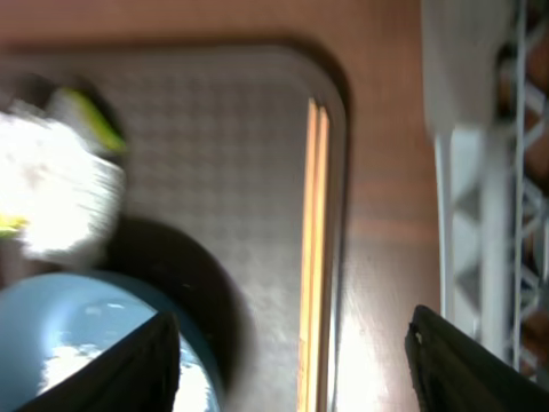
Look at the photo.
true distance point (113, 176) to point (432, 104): 22.1 centimetres.
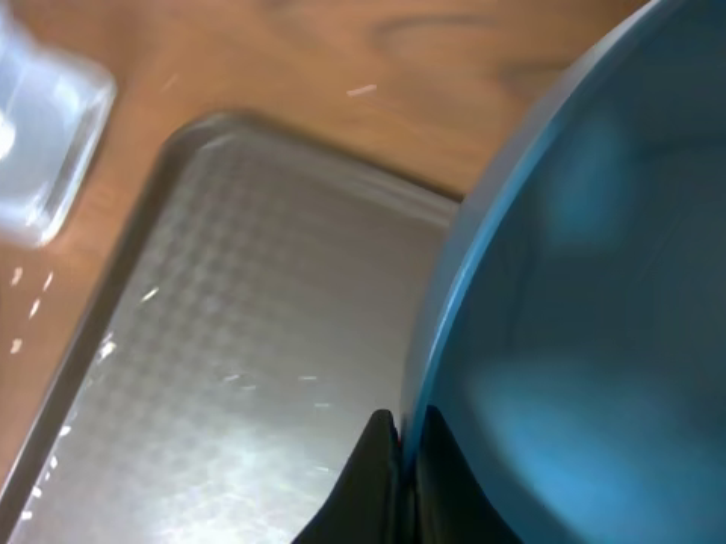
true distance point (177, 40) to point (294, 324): 25.1 centimetres.
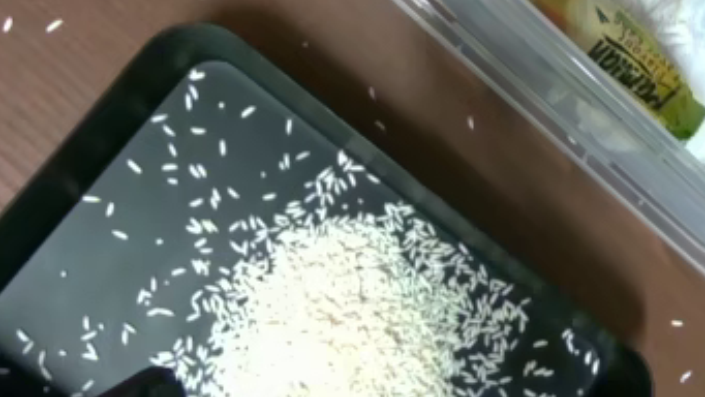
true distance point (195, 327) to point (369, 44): 15.3 centimetres.
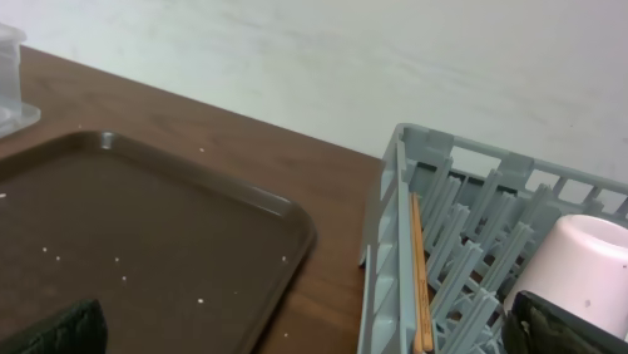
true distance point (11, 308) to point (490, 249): 43.4 centimetres.
